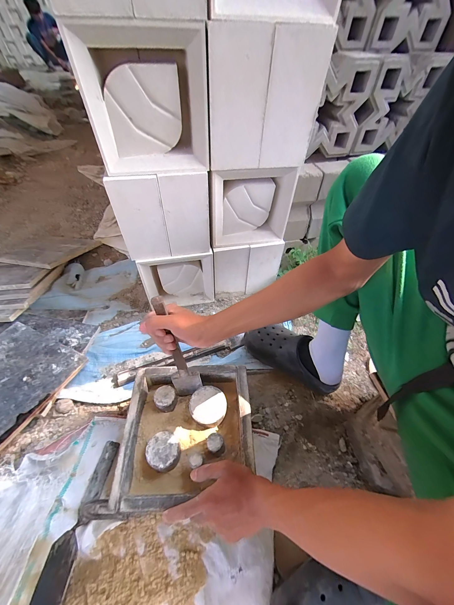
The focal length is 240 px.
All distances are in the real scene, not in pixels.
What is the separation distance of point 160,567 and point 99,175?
62.57 inches

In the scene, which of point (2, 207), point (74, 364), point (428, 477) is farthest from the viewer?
point (2, 207)

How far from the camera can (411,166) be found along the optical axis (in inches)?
9.08

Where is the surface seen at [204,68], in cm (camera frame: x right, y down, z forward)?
(-3.7, -38.5, 38.7)

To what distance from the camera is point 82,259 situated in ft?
2.81

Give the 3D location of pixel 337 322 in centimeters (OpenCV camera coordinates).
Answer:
(24.2, 4.4, 51.9)

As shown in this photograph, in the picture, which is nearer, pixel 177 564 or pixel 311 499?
pixel 311 499

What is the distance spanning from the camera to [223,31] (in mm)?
362

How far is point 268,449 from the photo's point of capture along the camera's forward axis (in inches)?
20.17

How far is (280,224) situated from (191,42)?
0.39 meters

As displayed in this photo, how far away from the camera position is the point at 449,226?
20.3cm

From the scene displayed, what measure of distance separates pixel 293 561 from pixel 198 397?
0.991ft

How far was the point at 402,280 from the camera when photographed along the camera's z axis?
380 mm

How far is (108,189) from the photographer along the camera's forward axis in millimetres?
454

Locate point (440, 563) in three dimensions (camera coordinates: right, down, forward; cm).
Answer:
(12.4, 15.2, 13.7)

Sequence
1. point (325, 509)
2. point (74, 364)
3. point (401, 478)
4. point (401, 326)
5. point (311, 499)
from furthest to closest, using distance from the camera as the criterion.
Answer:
point (74, 364) → point (401, 478) → point (401, 326) → point (311, 499) → point (325, 509)

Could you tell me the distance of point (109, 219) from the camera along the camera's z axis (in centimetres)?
105.2

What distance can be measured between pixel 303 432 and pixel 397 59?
0.90 meters

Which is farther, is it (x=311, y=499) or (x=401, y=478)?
(x=401, y=478)

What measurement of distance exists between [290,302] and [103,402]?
0.51m

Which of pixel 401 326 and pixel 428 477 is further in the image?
pixel 401 326

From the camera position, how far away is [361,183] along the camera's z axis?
0.41 m

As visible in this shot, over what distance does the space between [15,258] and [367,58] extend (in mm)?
1117
